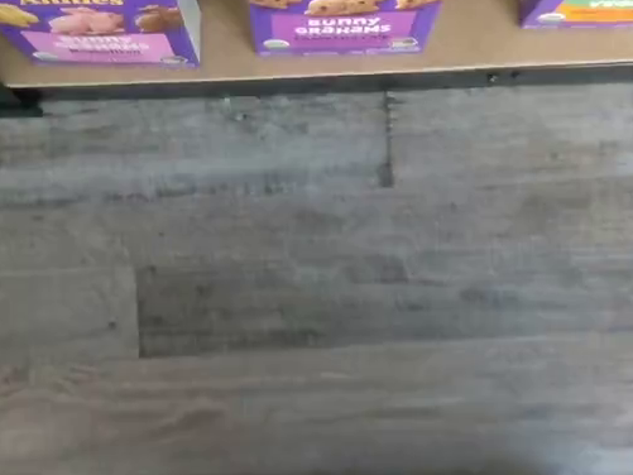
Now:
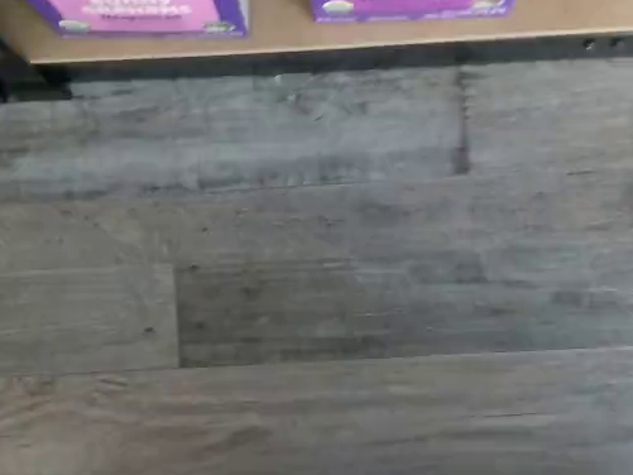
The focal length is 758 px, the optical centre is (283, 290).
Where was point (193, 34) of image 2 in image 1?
[151, 65]
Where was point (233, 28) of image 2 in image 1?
[186, 61]
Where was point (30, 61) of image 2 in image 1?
[7, 85]
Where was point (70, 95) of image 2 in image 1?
[41, 113]
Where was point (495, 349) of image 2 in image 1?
[414, 339]
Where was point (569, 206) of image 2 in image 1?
[477, 216]
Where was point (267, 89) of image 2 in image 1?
[218, 110]
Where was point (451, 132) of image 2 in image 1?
[378, 149]
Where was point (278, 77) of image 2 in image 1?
[228, 100]
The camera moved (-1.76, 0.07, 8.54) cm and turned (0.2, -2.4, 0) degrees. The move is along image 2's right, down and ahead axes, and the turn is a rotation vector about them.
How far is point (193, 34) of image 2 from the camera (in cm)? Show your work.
Same point in image 1: (151, 65)
Lens distortion: small
With the camera's turn undone = (151, 65) rotated by (-0.2, 2.4, 0) degrees = (184, 69)
Disparity in y = 69 - 34 = 35 px
Pixels from centre = 69 - 290 = -221 px
Depth = (focal length × move down - pixels from centre × move ahead) / disparity = (758 × 0.07 - (-221) × 8.54) / 35 = (53.06 - (-1887.34)) / 35 = 1940.4 / 35 = 55.4 cm
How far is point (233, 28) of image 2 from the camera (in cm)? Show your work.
Same point in image 1: (186, 61)
Lens distortion: small
With the camera's turn undone = (186, 61) rotated by (-0.2, 2.4, 0) degrees = (218, 65)
Disparity in y = 65 - 28 = 37 px
Pixels from centre = 65 - 290 = -225 px
Depth = (focal length × move down - pixels from centre × move ahead) / disparity = (758 × 0.07 - (-225) × 8.54) / 37 = (53.06 - (-1921.5)) / 37 = 1974.56 / 37 = 53.4 cm
